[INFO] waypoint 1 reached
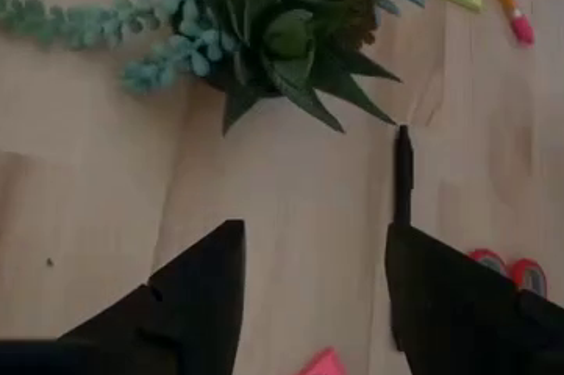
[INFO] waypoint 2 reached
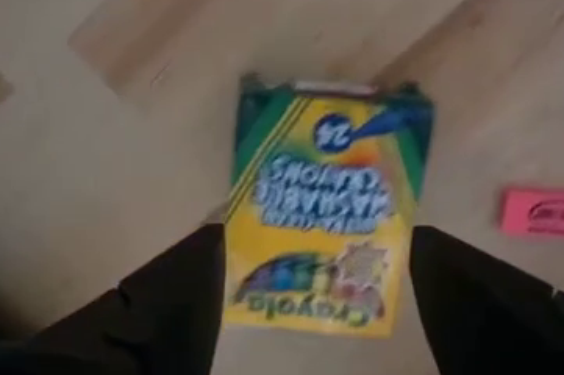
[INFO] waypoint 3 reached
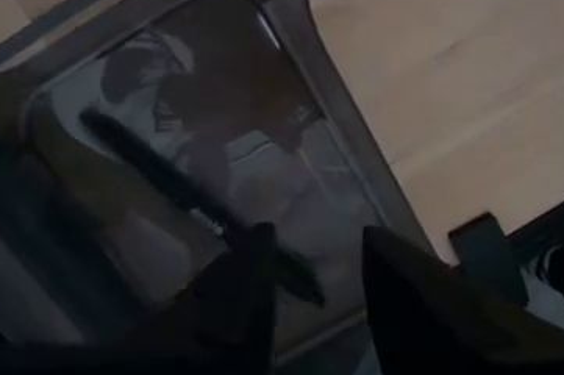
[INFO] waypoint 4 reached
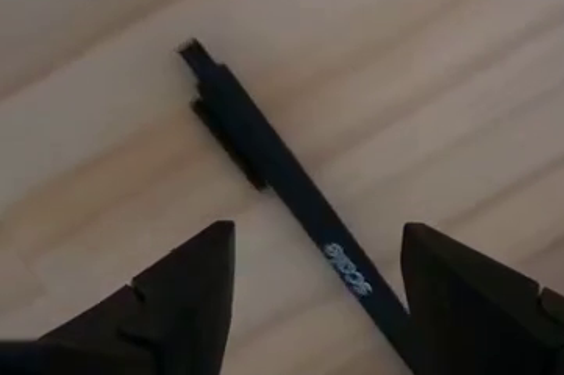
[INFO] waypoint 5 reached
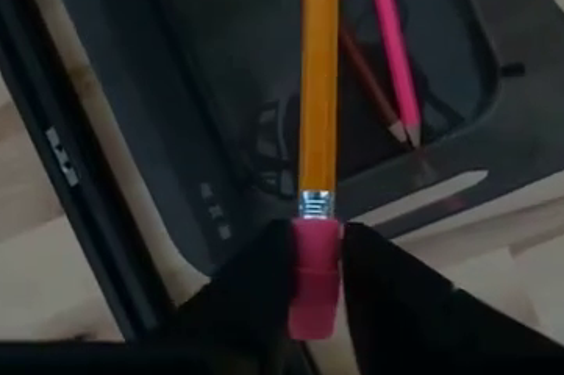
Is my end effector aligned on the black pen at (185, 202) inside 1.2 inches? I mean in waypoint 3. nope
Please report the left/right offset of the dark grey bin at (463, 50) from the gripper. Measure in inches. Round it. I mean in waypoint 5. 3 to the right
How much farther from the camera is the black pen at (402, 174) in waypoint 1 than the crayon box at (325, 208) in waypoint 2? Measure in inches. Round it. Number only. 6
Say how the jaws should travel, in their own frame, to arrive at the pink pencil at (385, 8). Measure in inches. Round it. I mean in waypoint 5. 1 to the right, 2 up, 5 forward
